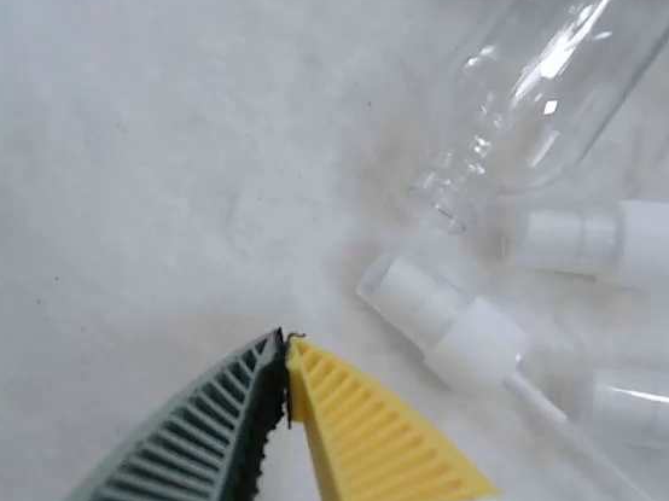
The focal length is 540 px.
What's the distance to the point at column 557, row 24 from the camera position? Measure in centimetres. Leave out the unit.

16.7

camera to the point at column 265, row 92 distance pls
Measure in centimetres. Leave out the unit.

17.4

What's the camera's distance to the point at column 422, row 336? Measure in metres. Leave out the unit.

0.147

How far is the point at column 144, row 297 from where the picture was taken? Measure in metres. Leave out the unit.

0.162

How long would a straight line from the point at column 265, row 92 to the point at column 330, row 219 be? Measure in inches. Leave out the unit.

1.9

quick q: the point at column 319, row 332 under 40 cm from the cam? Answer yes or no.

Yes.

